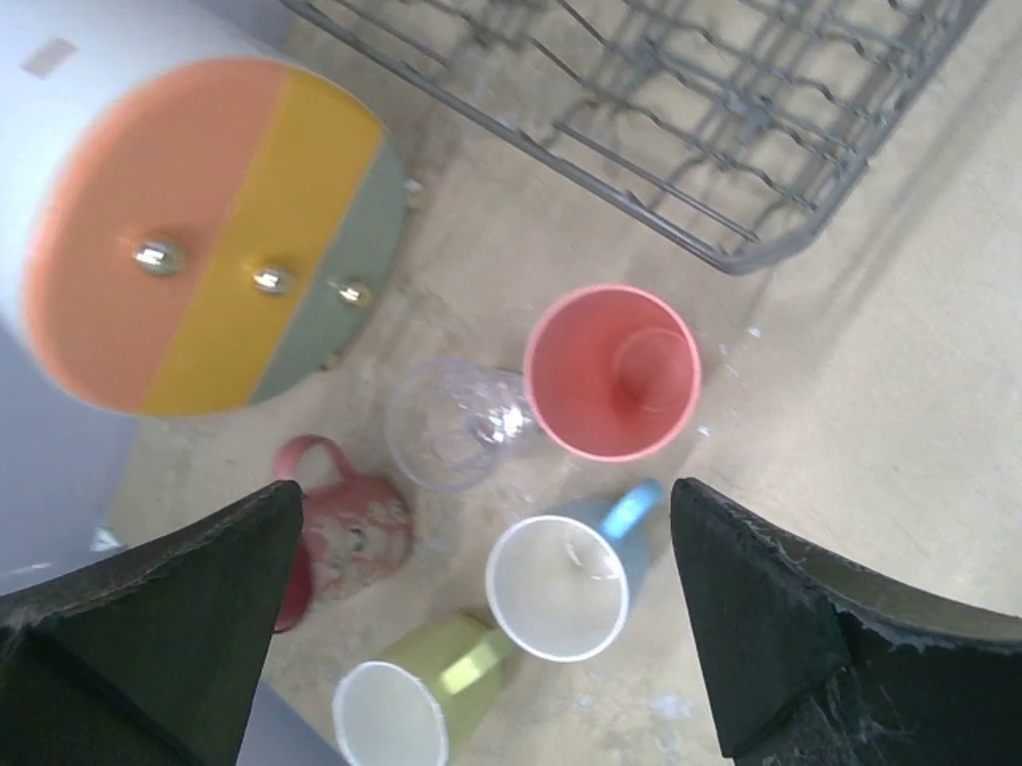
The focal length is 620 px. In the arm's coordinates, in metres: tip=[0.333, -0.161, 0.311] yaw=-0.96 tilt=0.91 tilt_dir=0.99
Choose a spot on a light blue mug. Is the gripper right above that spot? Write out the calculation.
Light blue mug: pixel (566, 573)
Where the gripper would land: (651, 438)
Offset right in the image ≈ -0.085 m
Offset up in the image ≈ -0.107 m
Image right, in the arm's axes = (cos(yaw), sin(yaw)) = (cos(-0.96), sin(-0.96)) = (0.574, -0.819)
Image up, in the arm's axes = (-sin(yaw), cos(yaw)) = (0.819, 0.574)
Move = offset right · image right + offset up · image up = -0.085 · (0.574, -0.819) + (-0.107) · (0.819, 0.574) = (-0.136, 0.008) m
Goal = tip + move = (0.333, -0.161) + (-0.136, 0.008) = (0.197, -0.153) m
Distance to move = √((-0.136)² + 0.008²) = 0.136 m
Lined up (within 0.02 m)? 0.136 ≥ 0.02, so no
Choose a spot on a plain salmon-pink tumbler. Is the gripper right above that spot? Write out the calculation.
Plain salmon-pink tumbler: pixel (612, 355)
Where the gripper would land: (651, 438)
Offset right in the image ≈ -0.047 m
Offset up in the image ≈ 0.048 m
Image right, in the arm's axes = (cos(yaw), sin(yaw)) = (cos(-0.96), sin(-0.96)) = (0.574, -0.819)
Image up, in the arm's axes = (-sin(yaw), cos(yaw)) = (0.819, 0.574)
Move = offset right · image right + offset up · image up = -0.047 · (0.574, -0.819) + 0.048 · (0.819, 0.574) = (0.012, 0.066) m
Goal = tip + move = (0.333, -0.161) + (0.012, 0.066) = (0.345, -0.095) m
Distance to move = √(0.012² + 0.066²) = 0.067 m
Lined up (within 0.02 m)? 0.067 ≥ 0.02, so no
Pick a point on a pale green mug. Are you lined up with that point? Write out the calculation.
Pale green mug: pixel (409, 706)
Where the gripper would land: (651, 438)
Offset right in the image ≈ -0.155 m
Offset up in the image ≈ -0.176 m
Image right, in the arm's axes = (cos(yaw), sin(yaw)) = (cos(-0.96), sin(-0.96)) = (0.574, -0.819)
Image up, in the arm's axes = (-sin(yaw), cos(yaw)) = (0.819, 0.574)
Move = offset right · image right + offset up · image up = -0.155 · (0.574, -0.819) + (-0.176) · (0.819, 0.574) = (-0.233, 0.026) m
Goal = tip + move = (0.333, -0.161) + (-0.233, 0.026) = (0.100, -0.135) m
Distance to move = √((-0.233)² + 0.026²) = 0.234 m
Lined up (within 0.02 m)? 0.234 ≥ 0.02, so no
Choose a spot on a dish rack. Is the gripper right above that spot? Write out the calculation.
Dish rack: pixel (725, 120)
Where the gripper would land: (651, 438)
Offset right in the image ≈ 0.024 m
Offset up in the image ≈ 0.195 m
Image right, in the arm's axes = (cos(yaw), sin(yaw)) = (cos(-0.96), sin(-0.96)) = (0.574, -0.819)
Image up, in the arm's axes = (-sin(yaw), cos(yaw)) = (0.819, 0.574)
Move = offset right · image right + offset up · image up = 0.024 · (0.574, -0.819) + 0.195 · (0.819, 0.574) = (0.173, 0.092) m
Goal = tip + move = (0.333, -0.161) + (0.173, 0.092) = (0.506, -0.069) m
Distance to move = √(0.173² + 0.092²) = 0.196 m
Lined up (within 0.02 m)? 0.196 ≥ 0.02, so no
